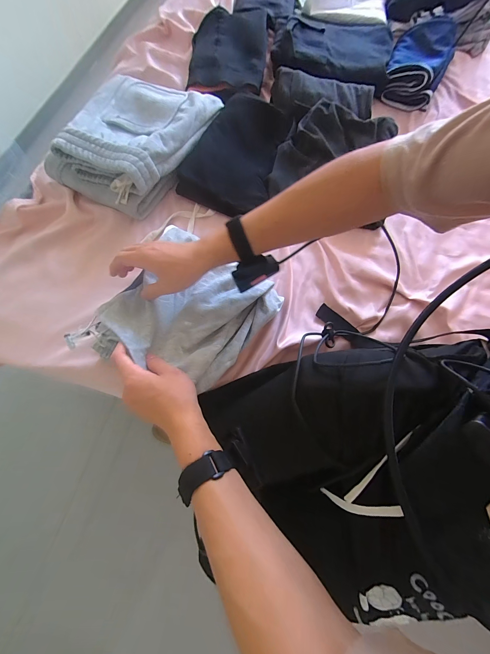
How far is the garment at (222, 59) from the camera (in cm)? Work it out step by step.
Edges: (224, 8), (224, 101)
Real span ~ 24.4 cm
Span in the image = 101 - 8 = 93 px
Focal length ~ 260 px
Distance from the camera = focal length * real span / span in the image = 260 * 24.4 / 93 = 68.2 cm
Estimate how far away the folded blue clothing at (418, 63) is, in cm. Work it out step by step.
Edges: (442, 15), (395, 107)
Real span ~ 28.3 cm
Span in the image = sqrt((442 - 395)**2 + (107 - 15)**2) = 103 px
Distance from the camera = focal length * real span / span in the image = 260 * 28.3 / 103 = 71.4 cm
